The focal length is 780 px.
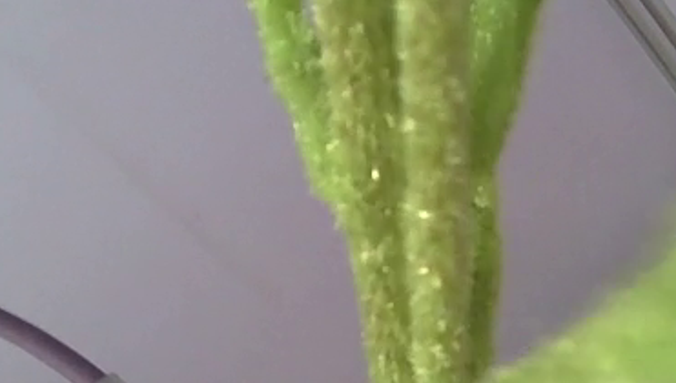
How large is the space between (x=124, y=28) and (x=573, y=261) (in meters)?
0.452

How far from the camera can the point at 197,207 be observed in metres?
0.647

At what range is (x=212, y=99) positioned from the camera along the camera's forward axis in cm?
64.9

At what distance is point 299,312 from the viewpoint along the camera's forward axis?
67.2cm

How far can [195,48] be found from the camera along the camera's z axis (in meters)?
0.645

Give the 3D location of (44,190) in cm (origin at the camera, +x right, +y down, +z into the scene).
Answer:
(-21.6, 0.2, 61.6)

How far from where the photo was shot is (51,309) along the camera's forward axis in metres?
0.617

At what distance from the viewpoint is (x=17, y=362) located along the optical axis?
60.7cm

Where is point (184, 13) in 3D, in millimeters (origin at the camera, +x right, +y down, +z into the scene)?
(-115, -134, 643)

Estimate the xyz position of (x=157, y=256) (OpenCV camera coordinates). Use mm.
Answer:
(-141, 53, 638)

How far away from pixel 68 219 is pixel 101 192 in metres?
0.032

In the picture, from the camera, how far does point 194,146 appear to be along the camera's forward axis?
0.646m

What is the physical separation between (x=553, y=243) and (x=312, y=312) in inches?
9.80

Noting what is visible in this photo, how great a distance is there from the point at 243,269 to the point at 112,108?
0.519 feet

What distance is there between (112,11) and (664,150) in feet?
1.752

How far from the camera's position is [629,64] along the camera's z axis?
76.9cm

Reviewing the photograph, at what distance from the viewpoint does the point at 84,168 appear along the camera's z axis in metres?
0.623

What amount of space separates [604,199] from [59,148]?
0.495 meters
